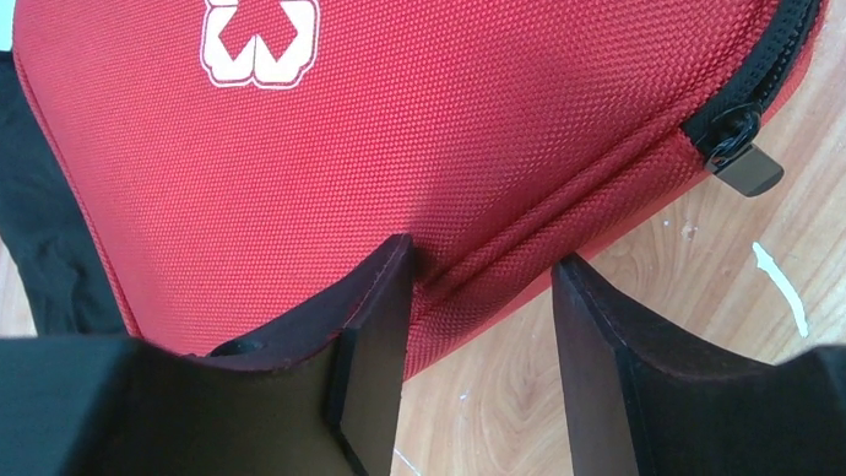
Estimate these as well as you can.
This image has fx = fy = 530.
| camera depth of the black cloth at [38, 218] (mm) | 370 |
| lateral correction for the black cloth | left |
